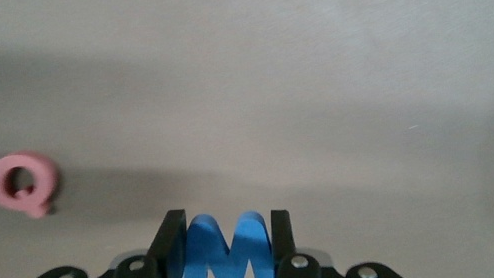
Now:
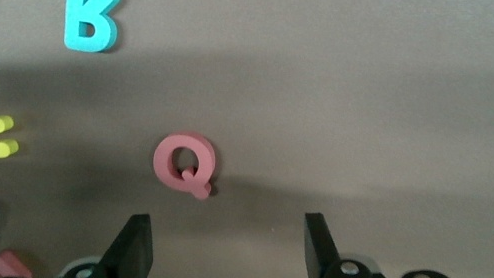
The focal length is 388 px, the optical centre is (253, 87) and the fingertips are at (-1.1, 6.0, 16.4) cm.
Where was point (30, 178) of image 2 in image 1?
out of view
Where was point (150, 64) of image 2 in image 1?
out of view
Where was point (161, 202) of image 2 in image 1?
out of view
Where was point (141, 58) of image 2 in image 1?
out of view
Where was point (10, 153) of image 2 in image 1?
out of view
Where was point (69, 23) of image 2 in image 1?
out of view
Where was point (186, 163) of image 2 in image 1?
[25, 182]
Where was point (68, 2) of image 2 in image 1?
out of view
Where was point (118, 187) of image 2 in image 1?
out of view
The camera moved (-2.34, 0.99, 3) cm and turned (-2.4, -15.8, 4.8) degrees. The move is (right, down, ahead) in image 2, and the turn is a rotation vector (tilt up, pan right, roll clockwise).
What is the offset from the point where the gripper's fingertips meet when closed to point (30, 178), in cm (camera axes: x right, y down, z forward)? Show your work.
Match in image 1: out of view, so can't triangulate
Depth by eye: about 22.5 cm
Right of the camera: about -13.1 cm
Down from the camera: about 5.3 cm
From the fingertips = (right, down, depth) - fingertips = (-13.1, 5.3, 22.5) - (-1.1, 6.0, 16.4) = (-12.0, -0.7, 6.1) cm
Is that point where the fingertips would close? no
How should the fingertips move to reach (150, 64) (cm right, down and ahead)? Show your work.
Match in image 1: out of view, so can't triangulate
Depth by eye: about 20.6 cm
Right of the camera = (x - centre x) * depth / focal length = (150 - 253) * 20.6 / 388 = -5.5 cm
Down from the camera = (y - centre y) * depth / focal length = (64 - 87) * 20.6 / 388 = -1.2 cm
From the fingertips = (right, down, depth) - fingertips = (-5.5, -1.2, 20.6) - (-1.1, 6.0, 16.4) = (-4.4, -7.2, 4.2) cm
Is that point where the fingertips would close? no
